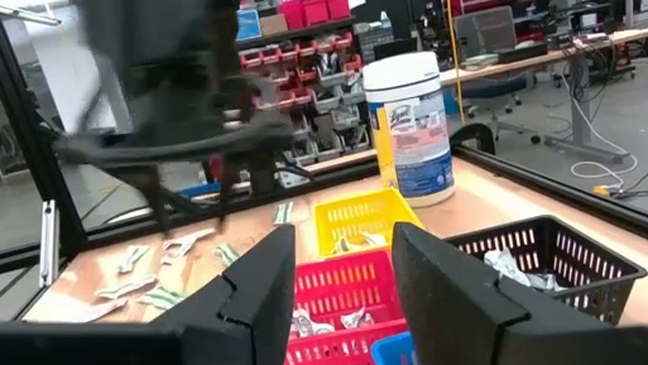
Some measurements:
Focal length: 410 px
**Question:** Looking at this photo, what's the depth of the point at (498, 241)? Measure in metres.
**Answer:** 0.393

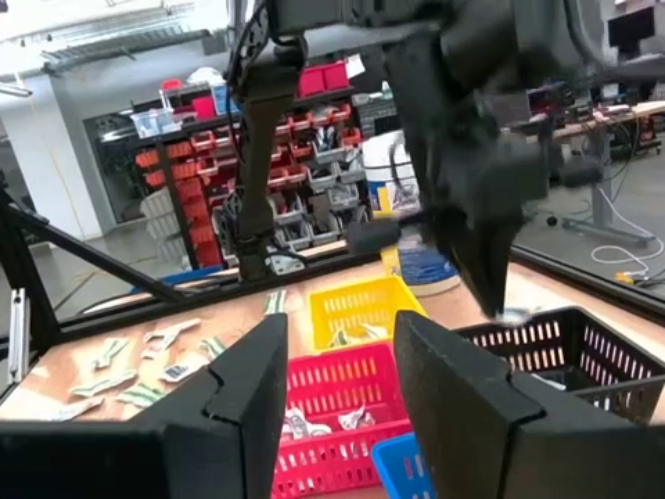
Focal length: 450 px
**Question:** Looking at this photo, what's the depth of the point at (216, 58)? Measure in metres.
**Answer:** 4.460

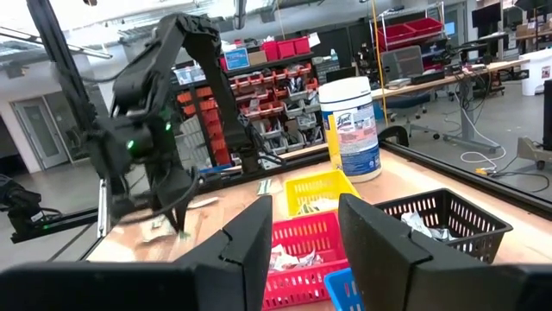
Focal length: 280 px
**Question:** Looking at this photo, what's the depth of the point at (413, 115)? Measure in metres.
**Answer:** 3.735

